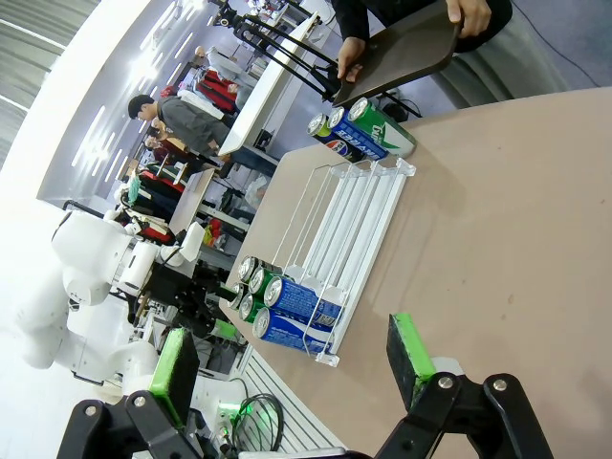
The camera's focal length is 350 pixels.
[INFO] viewer distance to the spot at (x=97, y=193): 4.3 meters
[INFO] Distance (the spot at (x=58, y=145), the spot at (x=552, y=445)): 4.5 meters
[INFO] line length the spot at (x=97, y=193) to the spot at (x=80, y=186): 0.4 meters
[INFO] depth reading for the spot at (x=58, y=145): 3.2 meters
[INFO] foreground pick, the spot at (x=110, y=173) vs the spot at (x=269, y=207): The spot at (x=269, y=207)
[INFO] camera-to-spot at (x=168, y=50) distance: 4.0 meters
